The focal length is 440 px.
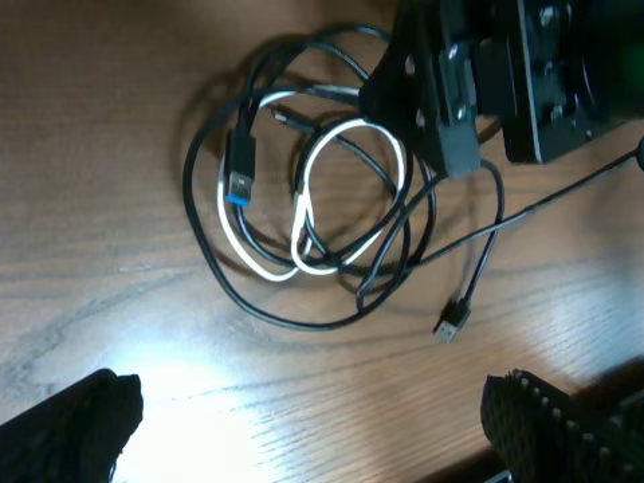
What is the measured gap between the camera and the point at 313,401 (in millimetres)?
284

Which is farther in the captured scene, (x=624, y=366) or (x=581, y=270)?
(x=624, y=366)

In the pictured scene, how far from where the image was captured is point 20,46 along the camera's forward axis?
197mm

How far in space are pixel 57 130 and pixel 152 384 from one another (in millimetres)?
140

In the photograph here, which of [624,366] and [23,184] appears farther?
[624,366]

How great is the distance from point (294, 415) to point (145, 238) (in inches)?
5.71

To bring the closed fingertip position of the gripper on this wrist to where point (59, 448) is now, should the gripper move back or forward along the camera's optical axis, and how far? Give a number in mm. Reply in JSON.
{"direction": "back", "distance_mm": 24}

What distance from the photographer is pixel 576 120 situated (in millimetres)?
159

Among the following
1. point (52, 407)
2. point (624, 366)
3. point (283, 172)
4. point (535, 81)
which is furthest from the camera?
point (624, 366)

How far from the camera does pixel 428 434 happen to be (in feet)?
1.09

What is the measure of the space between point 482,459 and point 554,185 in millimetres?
238

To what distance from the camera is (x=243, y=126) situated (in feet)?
0.79

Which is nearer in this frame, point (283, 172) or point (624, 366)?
point (283, 172)

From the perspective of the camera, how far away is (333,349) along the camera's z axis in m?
0.29

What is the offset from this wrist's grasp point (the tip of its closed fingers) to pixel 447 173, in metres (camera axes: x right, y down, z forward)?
(0.050, -0.060, 0.072)

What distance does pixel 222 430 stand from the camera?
0.26m

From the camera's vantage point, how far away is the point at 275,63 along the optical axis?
0.824ft

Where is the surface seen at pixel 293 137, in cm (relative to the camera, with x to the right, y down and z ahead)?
(-1.7, -6.2, 26.1)

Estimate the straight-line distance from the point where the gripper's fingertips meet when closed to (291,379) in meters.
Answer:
0.19

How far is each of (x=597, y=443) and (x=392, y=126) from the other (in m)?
0.16

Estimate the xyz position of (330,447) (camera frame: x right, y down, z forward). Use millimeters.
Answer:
(6, 139, 294)

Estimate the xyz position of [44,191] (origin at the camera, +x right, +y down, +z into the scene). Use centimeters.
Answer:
(-13.4, -2.4, 20.7)

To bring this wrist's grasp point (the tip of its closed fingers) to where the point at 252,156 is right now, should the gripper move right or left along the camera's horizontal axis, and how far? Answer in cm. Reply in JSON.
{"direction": "left", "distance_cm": 3.5}

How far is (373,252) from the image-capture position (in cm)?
29.5

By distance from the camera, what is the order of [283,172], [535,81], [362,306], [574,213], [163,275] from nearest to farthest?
[535,81], [163,275], [283,172], [362,306], [574,213]

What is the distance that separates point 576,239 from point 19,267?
417 millimetres

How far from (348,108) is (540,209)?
0.647 feet
